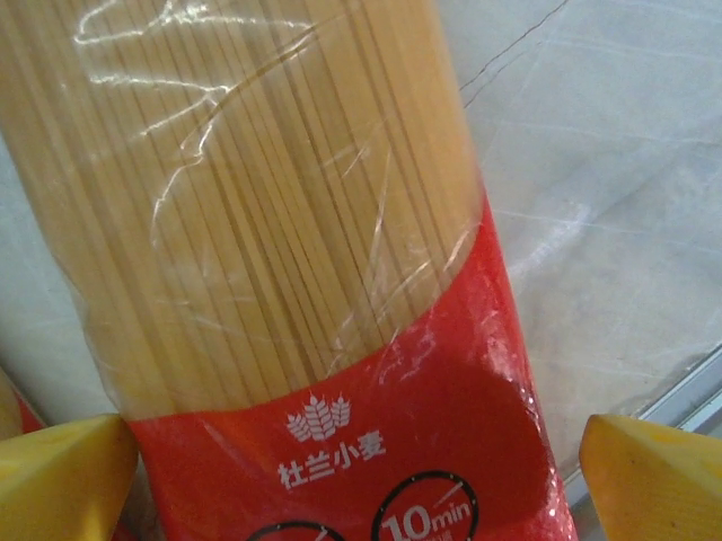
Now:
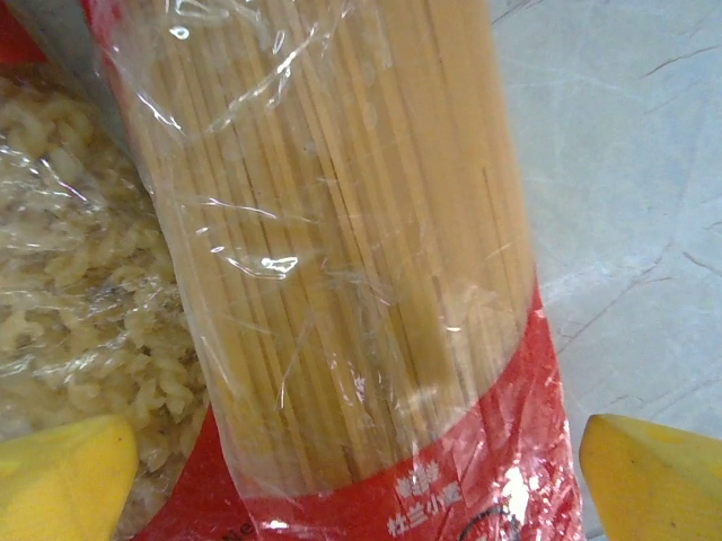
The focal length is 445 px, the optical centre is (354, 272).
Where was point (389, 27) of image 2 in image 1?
out of view
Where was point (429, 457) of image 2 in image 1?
moved
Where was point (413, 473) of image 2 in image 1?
moved
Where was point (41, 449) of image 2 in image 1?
on the gripper
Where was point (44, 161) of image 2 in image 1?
out of view
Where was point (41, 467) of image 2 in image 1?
on the gripper
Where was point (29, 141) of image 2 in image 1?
out of view
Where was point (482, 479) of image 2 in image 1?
moved
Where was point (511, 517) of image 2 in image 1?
moved
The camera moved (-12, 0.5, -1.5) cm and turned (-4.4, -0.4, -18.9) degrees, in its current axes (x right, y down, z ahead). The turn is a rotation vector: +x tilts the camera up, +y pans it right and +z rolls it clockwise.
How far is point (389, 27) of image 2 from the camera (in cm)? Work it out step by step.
Same point in image 1: out of view, so can't triangulate
Depth by eye ≈ 8.1 cm
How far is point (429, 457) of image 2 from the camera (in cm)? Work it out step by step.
Same point in image 1: it moved, so can't triangulate
Depth by eye ≈ 9.3 cm
